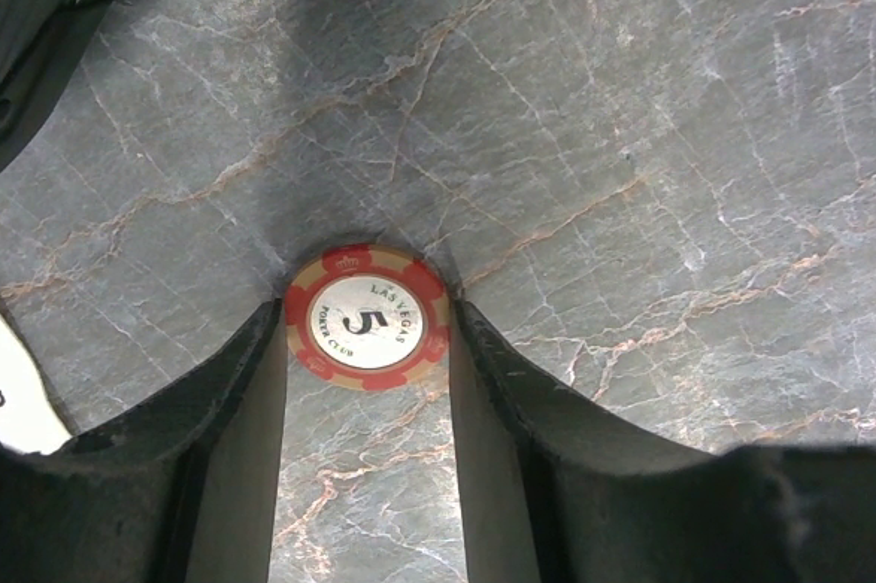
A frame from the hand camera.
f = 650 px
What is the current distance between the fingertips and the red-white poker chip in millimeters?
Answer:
6
